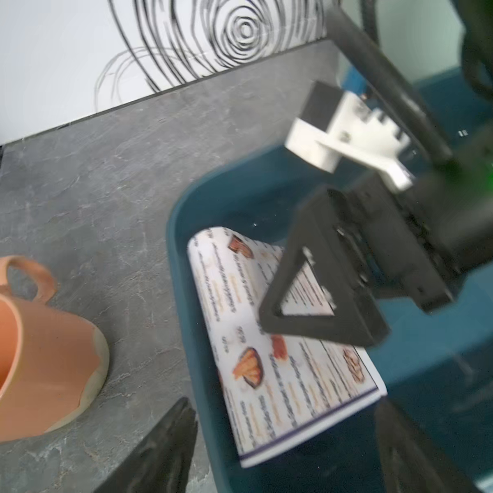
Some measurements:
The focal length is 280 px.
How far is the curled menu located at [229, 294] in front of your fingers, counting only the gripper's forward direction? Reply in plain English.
To be level with the curled menu located at [229, 294], the gripper must still advance 88 mm.
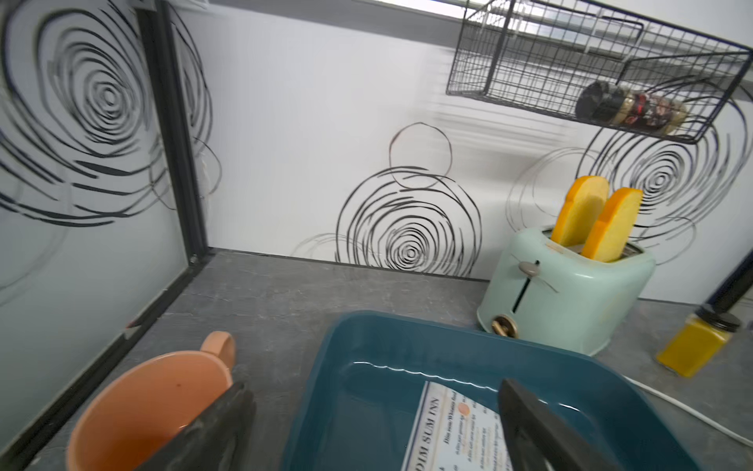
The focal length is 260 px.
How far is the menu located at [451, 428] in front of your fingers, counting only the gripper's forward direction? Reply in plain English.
To be level with the menu located at [451, 428], the gripper must still advance 104 mm.
